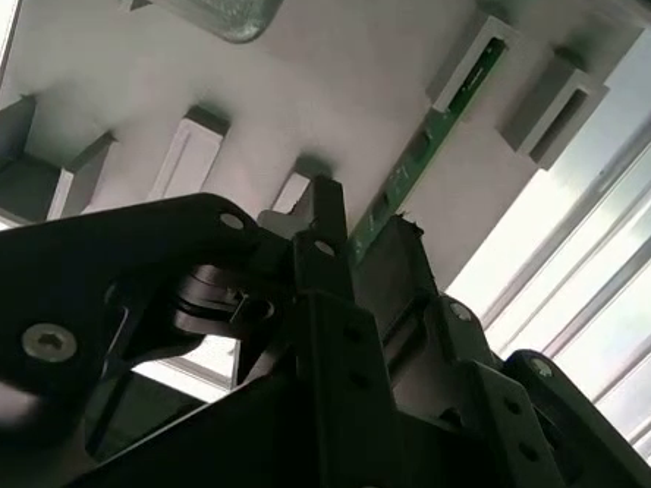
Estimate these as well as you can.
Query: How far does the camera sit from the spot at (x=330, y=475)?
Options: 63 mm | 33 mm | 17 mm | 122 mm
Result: 63 mm
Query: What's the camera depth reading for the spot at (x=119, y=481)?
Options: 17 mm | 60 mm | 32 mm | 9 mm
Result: 60 mm
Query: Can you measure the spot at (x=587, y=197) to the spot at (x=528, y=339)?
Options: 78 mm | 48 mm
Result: 78 mm
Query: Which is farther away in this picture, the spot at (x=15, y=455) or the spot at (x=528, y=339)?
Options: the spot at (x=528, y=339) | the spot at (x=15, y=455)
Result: the spot at (x=528, y=339)
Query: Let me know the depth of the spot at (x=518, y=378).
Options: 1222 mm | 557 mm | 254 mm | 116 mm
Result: 116 mm
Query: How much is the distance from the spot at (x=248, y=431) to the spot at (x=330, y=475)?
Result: 15 mm
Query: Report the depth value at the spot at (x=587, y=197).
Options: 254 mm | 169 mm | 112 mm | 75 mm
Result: 254 mm
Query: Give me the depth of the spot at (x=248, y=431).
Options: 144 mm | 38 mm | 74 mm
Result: 74 mm
